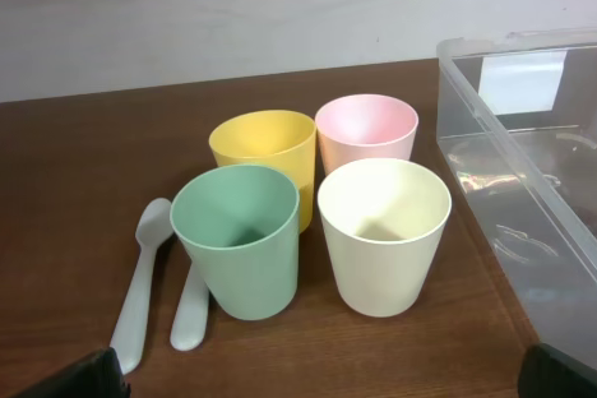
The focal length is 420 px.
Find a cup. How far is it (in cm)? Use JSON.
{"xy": [236, 207], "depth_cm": 27.9}
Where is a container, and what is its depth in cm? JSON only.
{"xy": [584, 129], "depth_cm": 42.7}
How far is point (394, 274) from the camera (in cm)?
23.1
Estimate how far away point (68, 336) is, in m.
0.280
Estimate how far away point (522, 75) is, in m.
0.392
